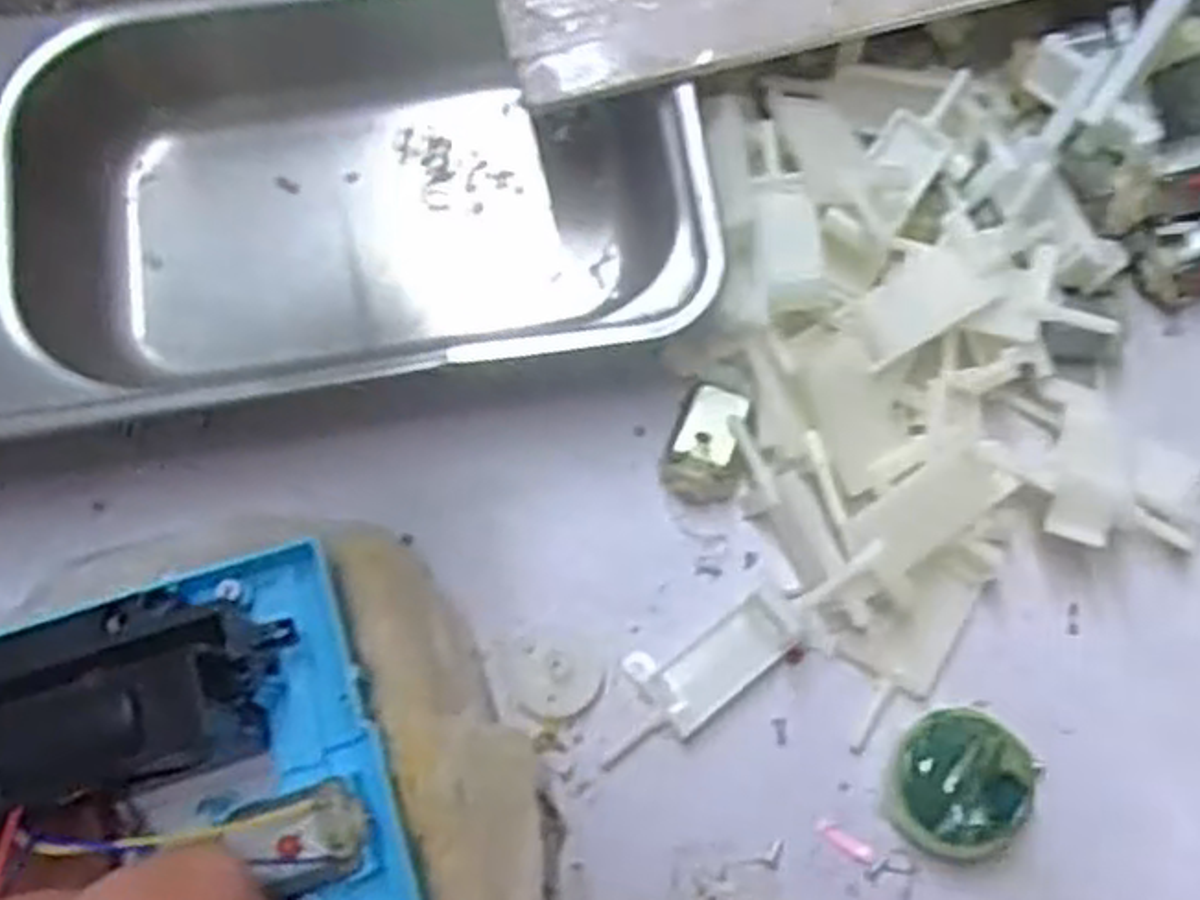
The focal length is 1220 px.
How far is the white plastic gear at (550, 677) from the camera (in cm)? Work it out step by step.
Edges: (506, 674), (606, 674)
Actual span ≈ 2.5 cm
Apparent span = 606 − 506 = 100 px
Distance from the camera = focal length × actual span / apparent span = 1220 × 2.5 / 100 = 30.5 cm
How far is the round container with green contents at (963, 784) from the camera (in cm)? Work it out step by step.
Edges: (887, 774), (1041, 774)
Actual span ≈ 3.7 cm
Apparent span = 1041 − 887 = 154 px
Distance from the camera = focal length × actual span / apparent span = 1220 × 3.7 / 154 = 29.3 cm
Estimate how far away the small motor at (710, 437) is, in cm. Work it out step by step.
Edges: (705, 382), (705, 505)
Actual span ≈ 3.1 cm
Apparent span = 505 − 382 = 123 px
Distance from the camera = focal length × actual span / apparent span = 1220 × 3.1 / 123 = 30.7 cm
